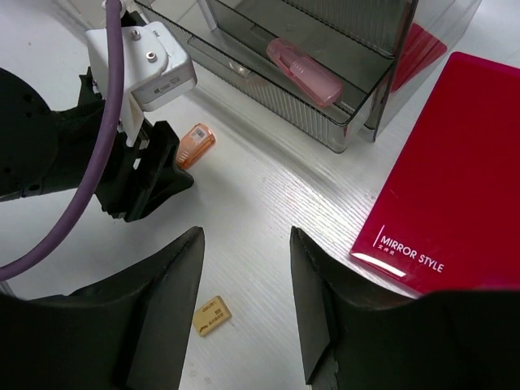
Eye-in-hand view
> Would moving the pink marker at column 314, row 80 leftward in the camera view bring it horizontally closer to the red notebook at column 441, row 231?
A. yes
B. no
B. no
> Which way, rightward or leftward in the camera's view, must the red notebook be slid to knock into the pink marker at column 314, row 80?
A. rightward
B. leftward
B. leftward
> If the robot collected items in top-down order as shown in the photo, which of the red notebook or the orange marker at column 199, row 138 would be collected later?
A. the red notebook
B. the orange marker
A. the red notebook
